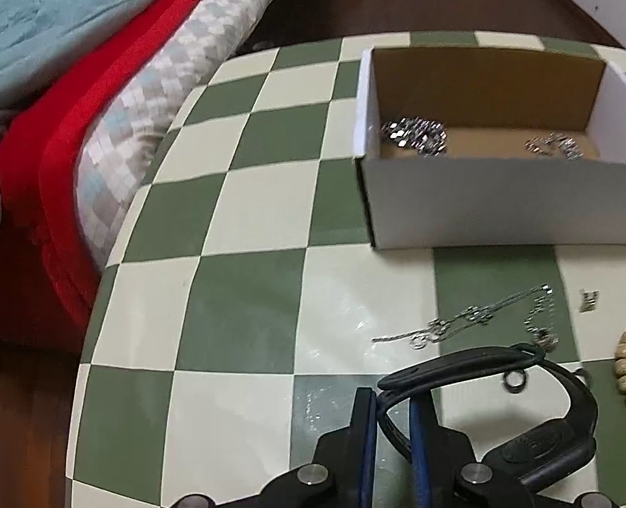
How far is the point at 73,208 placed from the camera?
0.335 m

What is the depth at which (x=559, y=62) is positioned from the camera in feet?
0.655

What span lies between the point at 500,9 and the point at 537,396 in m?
1.809

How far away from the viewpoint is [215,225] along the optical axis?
259 mm

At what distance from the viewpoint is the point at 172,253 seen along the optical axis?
255 mm

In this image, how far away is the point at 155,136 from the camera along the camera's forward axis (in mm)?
391

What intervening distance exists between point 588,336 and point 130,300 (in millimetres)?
277

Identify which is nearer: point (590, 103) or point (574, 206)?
point (574, 206)

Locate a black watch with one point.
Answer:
(540, 437)

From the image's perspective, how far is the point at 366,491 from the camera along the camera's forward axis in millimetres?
72

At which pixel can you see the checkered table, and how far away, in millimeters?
(236, 309), 217 millimeters

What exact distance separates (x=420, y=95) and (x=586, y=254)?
153mm

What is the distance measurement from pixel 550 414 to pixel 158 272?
9.68 inches

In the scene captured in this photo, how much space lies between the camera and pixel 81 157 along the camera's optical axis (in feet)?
1.107

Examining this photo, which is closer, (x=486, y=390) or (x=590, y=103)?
(x=486, y=390)

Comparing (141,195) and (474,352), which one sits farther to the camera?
(141,195)

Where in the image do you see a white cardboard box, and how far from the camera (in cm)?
(502,195), 16.7 cm

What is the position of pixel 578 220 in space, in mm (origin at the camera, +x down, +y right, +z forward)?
(-22, 138, 171)

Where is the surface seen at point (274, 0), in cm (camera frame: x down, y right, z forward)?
(-139.6, -28.4, 181.7)

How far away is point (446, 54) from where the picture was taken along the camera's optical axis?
21.9 cm
